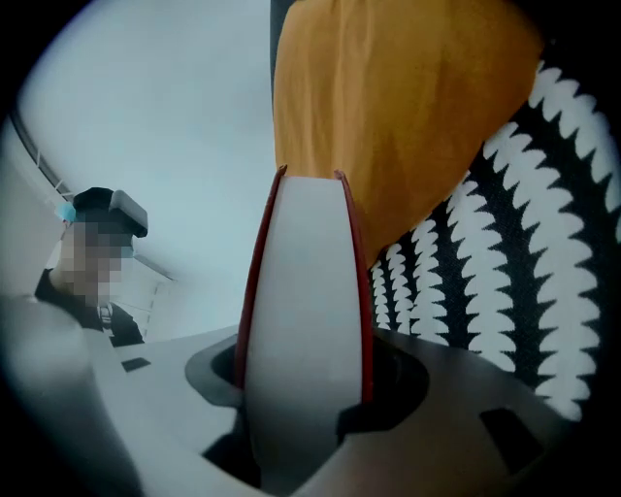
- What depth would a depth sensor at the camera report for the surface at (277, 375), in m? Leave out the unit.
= 0.06
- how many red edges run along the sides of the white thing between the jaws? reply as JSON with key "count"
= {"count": 2}
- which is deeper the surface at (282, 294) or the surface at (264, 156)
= surface at (264, 156)
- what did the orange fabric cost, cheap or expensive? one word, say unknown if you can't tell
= Unknown
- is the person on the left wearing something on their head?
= Yes, they have dark headgear on.
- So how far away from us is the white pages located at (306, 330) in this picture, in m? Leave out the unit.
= 0.07
